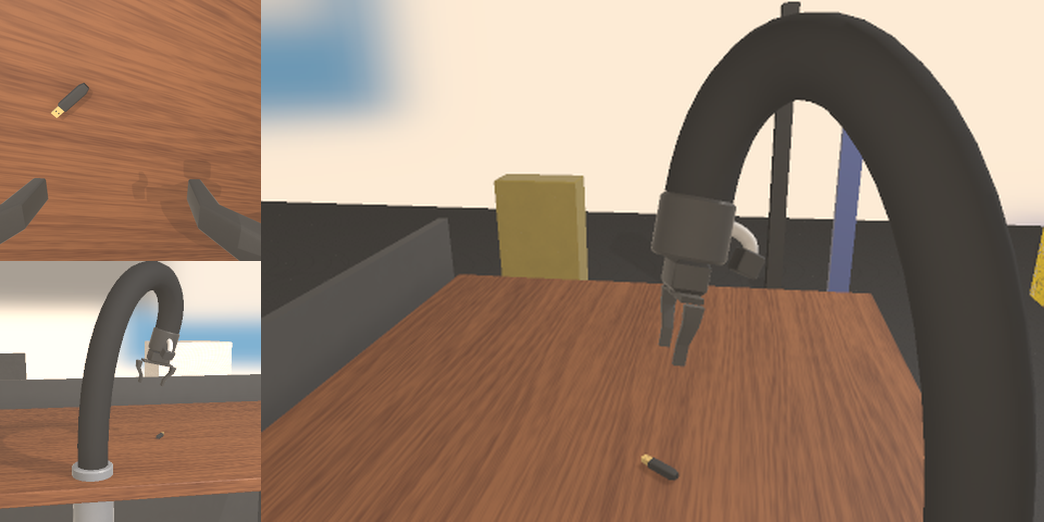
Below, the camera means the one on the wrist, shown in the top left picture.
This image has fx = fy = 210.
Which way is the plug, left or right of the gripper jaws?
left
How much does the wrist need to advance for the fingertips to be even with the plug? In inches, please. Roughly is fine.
approx. 5 inches
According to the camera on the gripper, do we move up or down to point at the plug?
up
